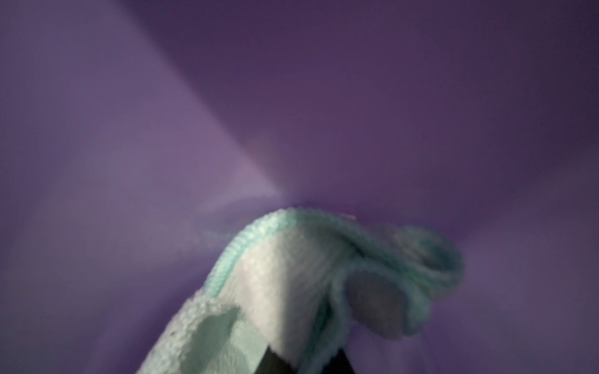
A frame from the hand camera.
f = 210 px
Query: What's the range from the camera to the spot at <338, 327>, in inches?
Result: 2.5 in
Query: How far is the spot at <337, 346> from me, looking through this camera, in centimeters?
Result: 6.2 cm
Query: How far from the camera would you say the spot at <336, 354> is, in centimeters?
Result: 6.2 cm
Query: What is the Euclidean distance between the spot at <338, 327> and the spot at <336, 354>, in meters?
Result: 0.007 m
